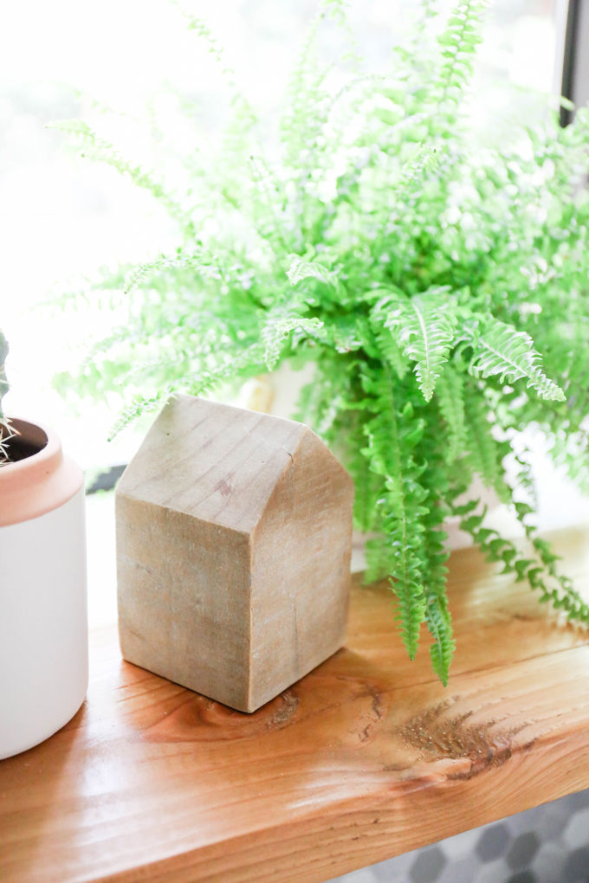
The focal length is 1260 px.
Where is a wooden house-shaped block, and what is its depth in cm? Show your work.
Position in the image: (233, 552)
Edges: (225, 406), (238, 708)
Apparent size = sqrt((238 - 225)**2 + (708 - 406)**2) = 302 px
Physical size ~ 13.0 cm
Depth = focal length * physical size / apparent size = 1260 * 13.0 / 302 = 54.2 cm
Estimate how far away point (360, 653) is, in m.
0.597
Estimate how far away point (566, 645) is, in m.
0.610
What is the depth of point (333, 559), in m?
0.572
